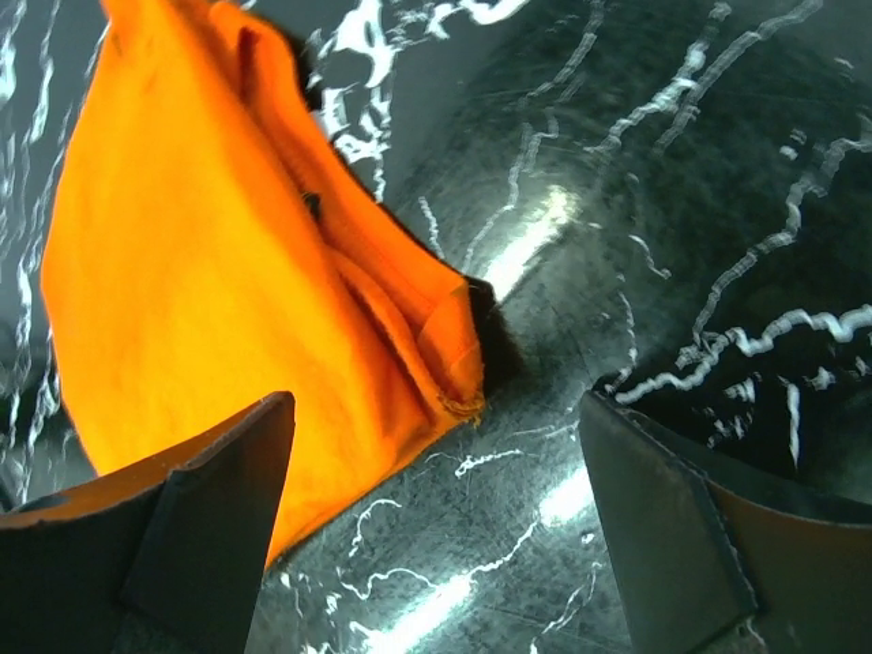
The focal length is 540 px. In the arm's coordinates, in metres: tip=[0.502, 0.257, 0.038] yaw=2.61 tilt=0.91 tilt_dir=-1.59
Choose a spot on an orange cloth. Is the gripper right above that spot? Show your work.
Orange cloth: pixel (200, 296)
Where the gripper would land: (450, 396)
Gap right in the picture ≈ -0.109 m
Gap up in the picture ≈ 0.028 m
Picture right, in the arm's axes = (cos(yaw), sin(yaw)) = (cos(2.61), sin(2.61)) = (-0.862, 0.507)
Picture up, in the arm's axes = (-sin(yaw), cos(yaw)) = (-0.507, -0.862)
Move = gap right · picture right + gap up · picture up = -0.109 · (-0.862, 0.507) + 0.028 · (-0.507, -0.862) = (0.080, -0.079) m
New position = tip + move = (0.502, 0.257) + (0.080, -0.079) = (0.582, 0.178) m
Length of the move = √(0.080² + (-0.079)²) = 0.112 m
Lined up (within 0.02 m)? 0.112 ≥ 0.02, so no
